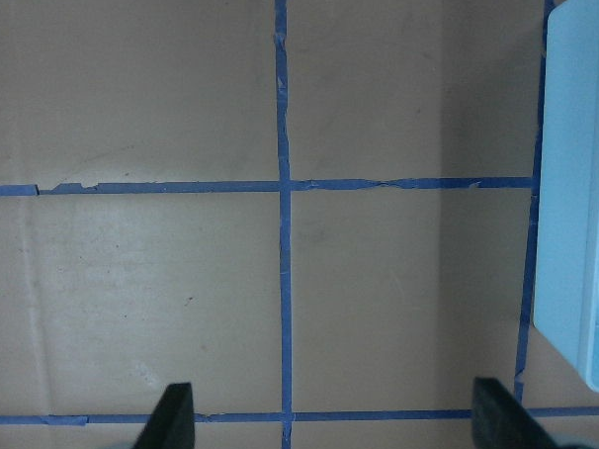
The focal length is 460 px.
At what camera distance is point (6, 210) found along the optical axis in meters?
0.435

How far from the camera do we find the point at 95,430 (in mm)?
478

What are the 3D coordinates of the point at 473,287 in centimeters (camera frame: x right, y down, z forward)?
(17.1, 6.2, 45.3)

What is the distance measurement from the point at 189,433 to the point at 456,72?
1.257ft

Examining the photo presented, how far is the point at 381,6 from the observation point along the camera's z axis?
1.326ft

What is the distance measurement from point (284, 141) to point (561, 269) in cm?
26.9

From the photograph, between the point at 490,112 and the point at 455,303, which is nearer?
the point at 490,112

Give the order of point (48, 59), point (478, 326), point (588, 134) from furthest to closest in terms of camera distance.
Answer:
point (478, 326), point (48, 59), point (588, 134)

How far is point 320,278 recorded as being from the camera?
450 millimetres

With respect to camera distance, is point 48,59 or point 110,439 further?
point 110,439

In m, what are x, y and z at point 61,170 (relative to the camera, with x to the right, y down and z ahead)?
(-0.222, -0.050, 0.428)

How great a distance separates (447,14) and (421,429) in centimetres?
40.7

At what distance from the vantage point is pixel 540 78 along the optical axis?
0.417 meters

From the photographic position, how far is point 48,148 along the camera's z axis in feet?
1.392

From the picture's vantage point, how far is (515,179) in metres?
0.434

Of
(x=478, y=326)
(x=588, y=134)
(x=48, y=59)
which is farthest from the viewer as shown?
(x=478, y=326)

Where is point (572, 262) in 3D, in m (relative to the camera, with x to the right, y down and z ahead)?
(0.226, 0.031, 0.381)

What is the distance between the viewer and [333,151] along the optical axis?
428 millimetres

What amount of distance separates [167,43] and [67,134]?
0.409 ft

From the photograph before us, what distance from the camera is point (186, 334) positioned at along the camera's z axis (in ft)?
1.506

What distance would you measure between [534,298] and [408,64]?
257mm

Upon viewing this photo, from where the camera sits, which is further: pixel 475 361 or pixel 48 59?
pixel 475 361

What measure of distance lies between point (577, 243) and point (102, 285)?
42.8cm
